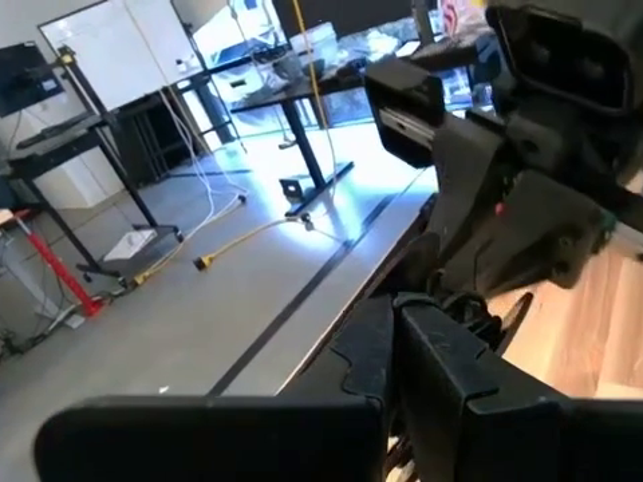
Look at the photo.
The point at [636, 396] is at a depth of 35 cm.
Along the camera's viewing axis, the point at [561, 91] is 15 cm out.
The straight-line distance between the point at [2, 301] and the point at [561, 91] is 357 cm.
